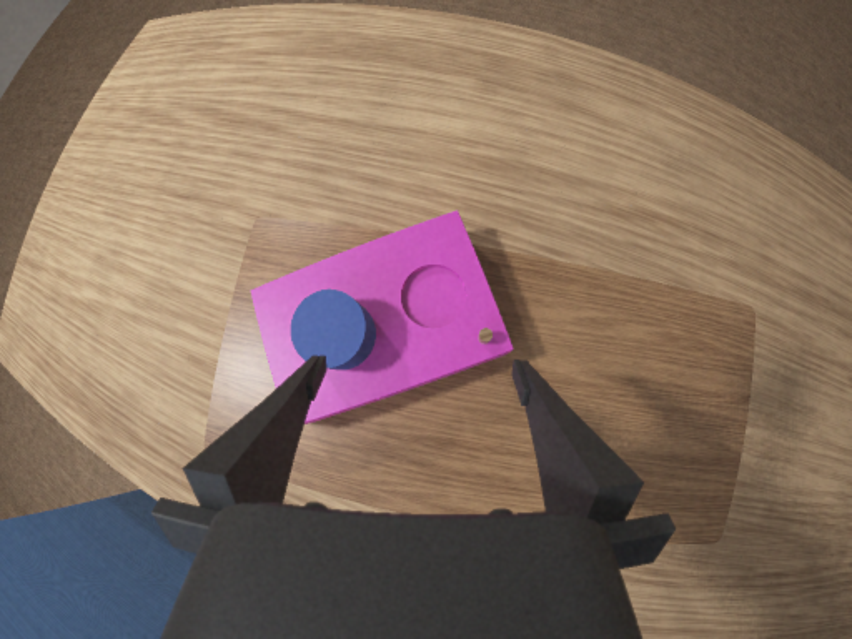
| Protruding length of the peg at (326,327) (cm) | 3 |
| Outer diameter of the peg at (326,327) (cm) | 4 |
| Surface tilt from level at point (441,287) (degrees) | 0 |
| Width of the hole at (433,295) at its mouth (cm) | 4 |
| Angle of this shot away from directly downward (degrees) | 11 |
